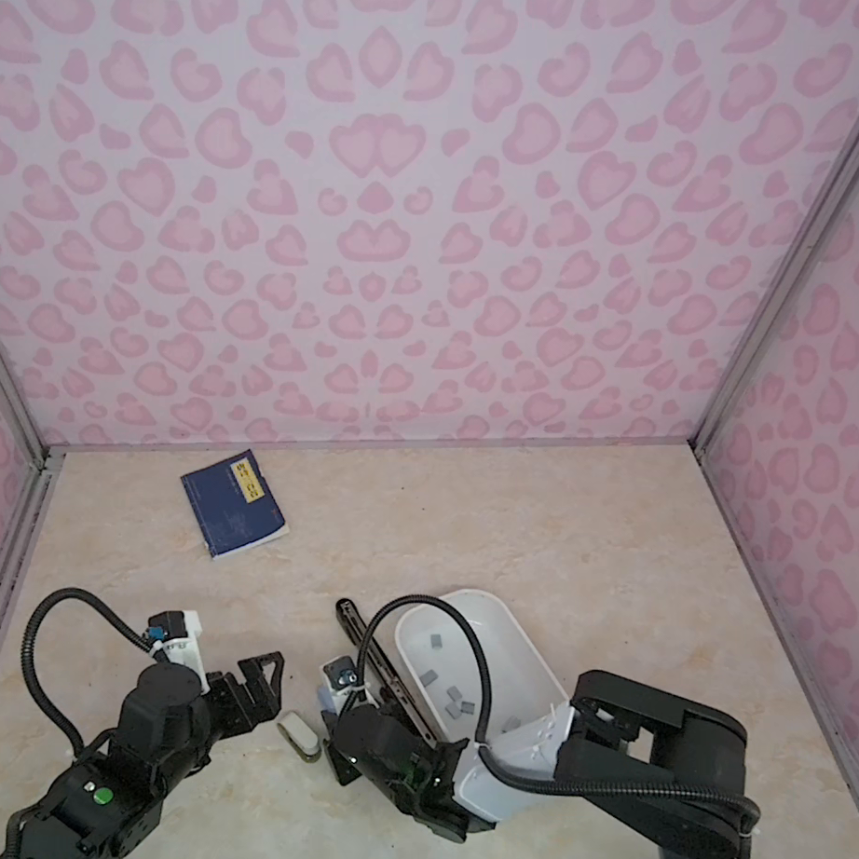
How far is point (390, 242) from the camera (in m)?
0.986
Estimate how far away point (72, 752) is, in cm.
63.3
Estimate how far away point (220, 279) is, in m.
1.027
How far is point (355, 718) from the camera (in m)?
0.726
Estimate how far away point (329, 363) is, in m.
1.146
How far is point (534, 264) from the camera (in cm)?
101.1
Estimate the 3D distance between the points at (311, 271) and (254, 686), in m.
0.611
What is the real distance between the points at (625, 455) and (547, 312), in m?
0.311
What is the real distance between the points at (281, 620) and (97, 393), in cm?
51.2
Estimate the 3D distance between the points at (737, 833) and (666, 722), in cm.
8.0
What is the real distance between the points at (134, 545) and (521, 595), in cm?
60.4
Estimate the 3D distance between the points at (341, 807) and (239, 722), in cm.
22.2
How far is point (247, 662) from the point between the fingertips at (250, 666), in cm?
9.9
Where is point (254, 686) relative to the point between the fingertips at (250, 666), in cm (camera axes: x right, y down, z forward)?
1.7, -0.3, -9.9
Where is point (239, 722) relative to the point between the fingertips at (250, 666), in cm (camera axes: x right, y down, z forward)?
0.2, 3.4, -10.3
